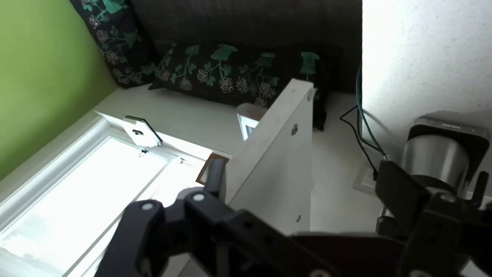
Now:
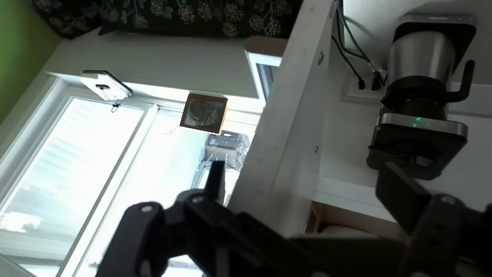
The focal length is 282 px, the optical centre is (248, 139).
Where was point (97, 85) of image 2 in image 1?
[133, 130]
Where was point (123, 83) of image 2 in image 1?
[156, 133]
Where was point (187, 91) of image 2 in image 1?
[210, 151]
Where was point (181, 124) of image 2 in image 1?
[197, 180]
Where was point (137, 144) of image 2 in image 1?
[152, 191]
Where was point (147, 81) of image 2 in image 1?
[178, 135]
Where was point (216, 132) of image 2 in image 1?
hidden
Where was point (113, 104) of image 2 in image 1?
[142, 150]
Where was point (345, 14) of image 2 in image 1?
[363, 107]
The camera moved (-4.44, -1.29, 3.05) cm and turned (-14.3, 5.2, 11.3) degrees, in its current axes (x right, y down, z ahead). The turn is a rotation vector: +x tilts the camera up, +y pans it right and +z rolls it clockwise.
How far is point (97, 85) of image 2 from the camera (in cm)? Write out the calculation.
Same point in image 1: (133, 130)
Lens distortion: small
Corrected for the turn = (133, 130) rotated by (14.3, -5.2, -11.3) degrees = (91, 84)
Disparity in x = 91 - 97 = -6 px, too small to triangulate
Estimated depth ≈ 131.7 cm
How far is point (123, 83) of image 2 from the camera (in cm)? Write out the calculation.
Same point in image 1: (156, 133)
Lens distortion: small
Corrected for the turn = (156, 133) rotated by (14.3, -5.2, -11.3) degrees = (117, 82)
Disparity in x = 117 - 123 = -6 px, too small to triangulate
Estimated depth ≈ 133.9 cm
